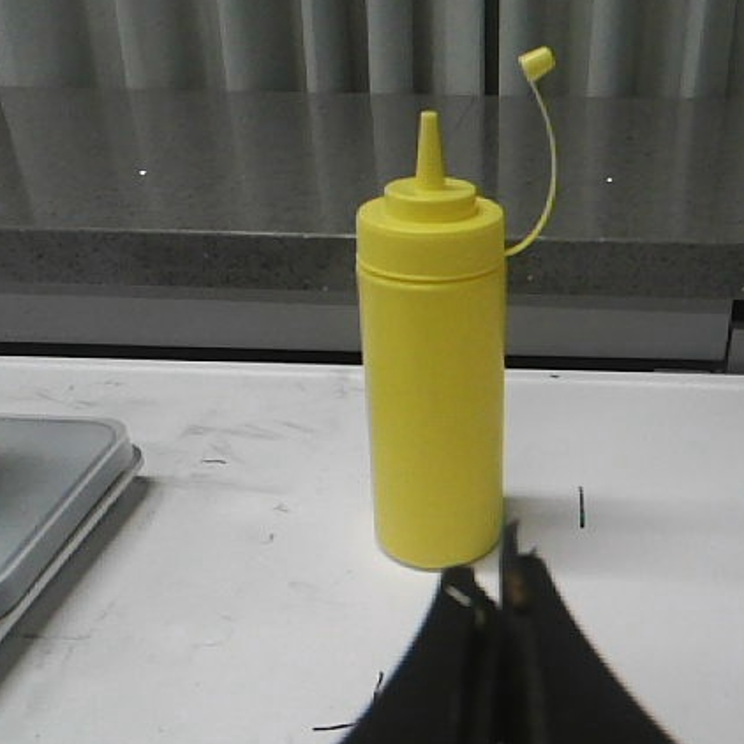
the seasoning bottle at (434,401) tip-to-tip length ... 20.0 cm.
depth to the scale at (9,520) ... 38.2 cm.
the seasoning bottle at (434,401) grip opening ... 5.8 cm.
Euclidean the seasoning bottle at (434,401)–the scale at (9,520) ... 19.5 cm.
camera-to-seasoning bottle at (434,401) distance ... 36.0 cm.
